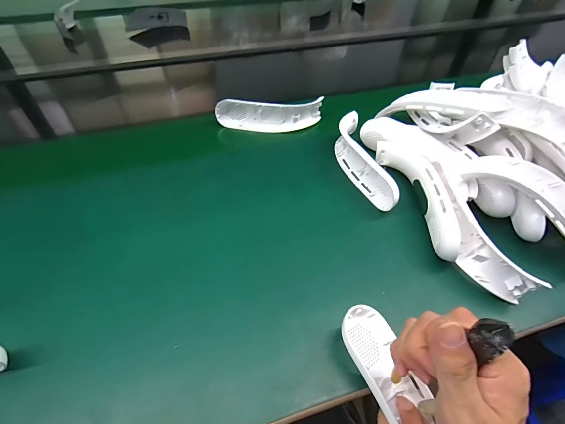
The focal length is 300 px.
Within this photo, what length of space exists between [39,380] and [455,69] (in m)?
2.049

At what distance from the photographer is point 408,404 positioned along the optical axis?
274 mm

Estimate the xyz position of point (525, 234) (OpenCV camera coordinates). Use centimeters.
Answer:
(30.9, 2.9, 39.5)

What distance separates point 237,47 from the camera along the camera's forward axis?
5.943 feet

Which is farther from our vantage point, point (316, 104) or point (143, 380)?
point (316, 104)

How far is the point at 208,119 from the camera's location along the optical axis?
0.611 meters

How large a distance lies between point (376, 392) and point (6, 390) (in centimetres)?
34.2

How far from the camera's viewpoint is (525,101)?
41.0 cm

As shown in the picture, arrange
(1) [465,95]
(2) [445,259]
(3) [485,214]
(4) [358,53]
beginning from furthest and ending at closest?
(4) [358,53]
(1) [465,95]
(3) [485,214]
(2) [445,259]

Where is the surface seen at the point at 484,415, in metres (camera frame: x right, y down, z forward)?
(0.117, 0.118, 0.178)

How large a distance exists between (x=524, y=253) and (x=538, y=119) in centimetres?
17.6

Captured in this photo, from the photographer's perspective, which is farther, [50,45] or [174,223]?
[50,45]

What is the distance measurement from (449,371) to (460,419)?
2.8cm

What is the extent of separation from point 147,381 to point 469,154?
49.3 centimetres

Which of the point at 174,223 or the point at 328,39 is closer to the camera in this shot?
the point at 174,223

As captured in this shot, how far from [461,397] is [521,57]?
23.04 inches

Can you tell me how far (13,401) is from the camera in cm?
27.3

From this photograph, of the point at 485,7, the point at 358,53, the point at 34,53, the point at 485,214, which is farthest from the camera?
the point at 358,53

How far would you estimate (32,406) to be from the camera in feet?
0.890

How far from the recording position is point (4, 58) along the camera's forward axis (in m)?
1.023

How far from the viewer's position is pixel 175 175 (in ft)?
1.668

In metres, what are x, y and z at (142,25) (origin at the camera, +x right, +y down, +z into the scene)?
(-0.424, -0.560, 0.903)

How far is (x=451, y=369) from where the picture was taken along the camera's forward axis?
0.597 ft
